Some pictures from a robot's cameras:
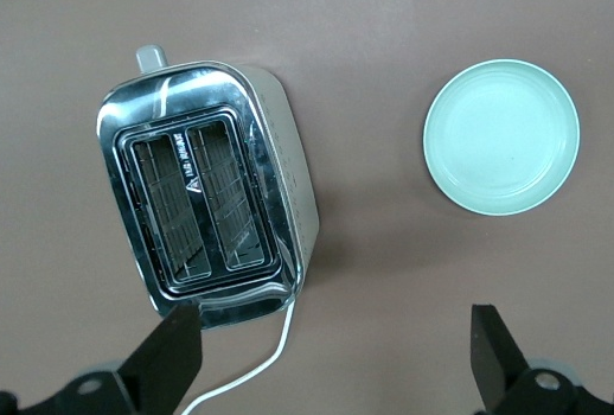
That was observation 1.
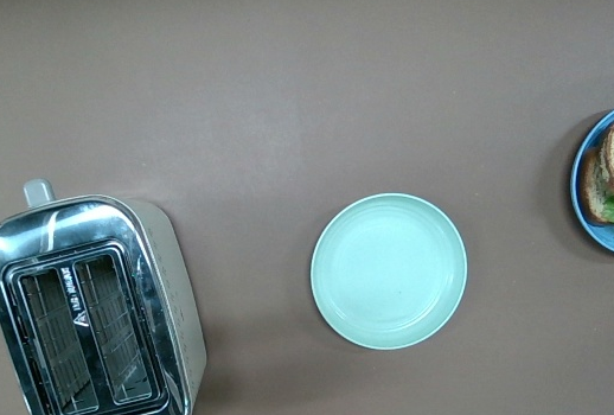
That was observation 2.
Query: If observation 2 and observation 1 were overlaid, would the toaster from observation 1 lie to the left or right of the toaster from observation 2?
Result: right
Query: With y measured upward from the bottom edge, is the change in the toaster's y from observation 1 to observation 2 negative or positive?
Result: negative
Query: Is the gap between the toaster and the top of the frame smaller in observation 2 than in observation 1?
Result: no
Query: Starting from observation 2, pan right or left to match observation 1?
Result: left
